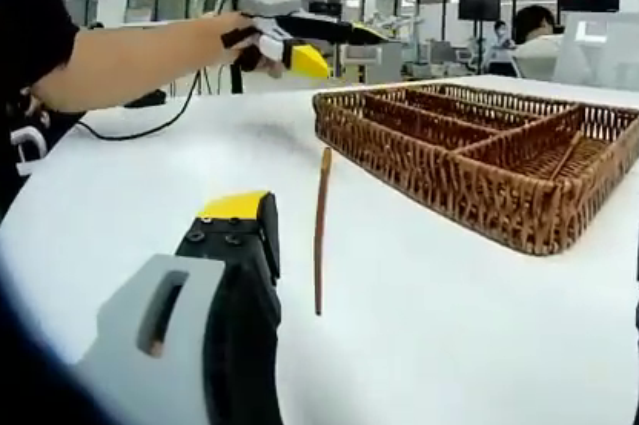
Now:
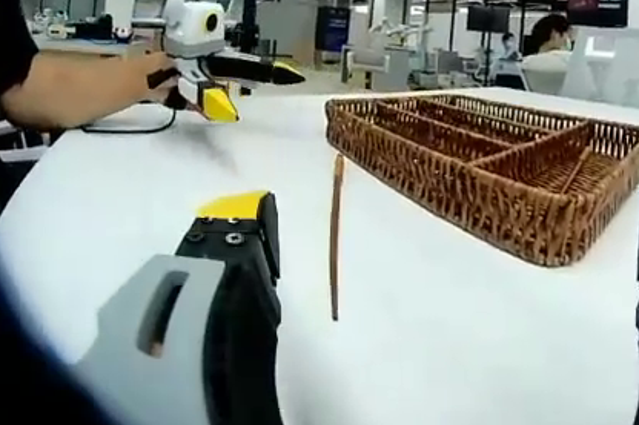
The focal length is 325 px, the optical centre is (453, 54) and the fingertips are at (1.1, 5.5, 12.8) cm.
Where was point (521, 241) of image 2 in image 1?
[508, 229]
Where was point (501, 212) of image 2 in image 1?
[487, 200]
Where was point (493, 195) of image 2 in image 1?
[478, 183]
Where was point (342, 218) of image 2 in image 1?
[328, 211]
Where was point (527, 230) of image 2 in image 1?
[514, 218]
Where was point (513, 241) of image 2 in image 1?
[500, 229]
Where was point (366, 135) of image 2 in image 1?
[352, 127]
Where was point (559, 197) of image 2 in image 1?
[546, 183]
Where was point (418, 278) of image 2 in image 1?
[404, 270]
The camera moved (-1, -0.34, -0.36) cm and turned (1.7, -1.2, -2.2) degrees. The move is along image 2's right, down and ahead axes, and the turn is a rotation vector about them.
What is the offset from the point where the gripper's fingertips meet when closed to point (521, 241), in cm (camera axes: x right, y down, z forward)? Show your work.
Same point in image 1: (508, 229)
Lens distortion: too large to triangulate
Depth ≈ 18.6 cm
Right of the camera ≈ 4.5 cm
Down from the camera ≈ 12.4 cm
Offset = (right, down, depth) - fingertips = (4.5, 12.4, 18.6) - (1.1, 5.5, 12.8) = (3.4, 6.9, 5.8) cm
Between the fingers? no
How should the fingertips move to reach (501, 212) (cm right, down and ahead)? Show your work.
Same point in image 1: (487, 200)
Lens distortion: too large to triangulate
Depth ≈ 20.1 cm
Right of the camera ≈ 3.2 cm
Down from the camera ≈ 10.8 cm
Offset = (right, down, depth) - fingertips = (3.2, 10.8, 20.1) - (1.1, 5.5, 12.8) = (2.1, 5.3, 7.3) cm
Between the fingers? no
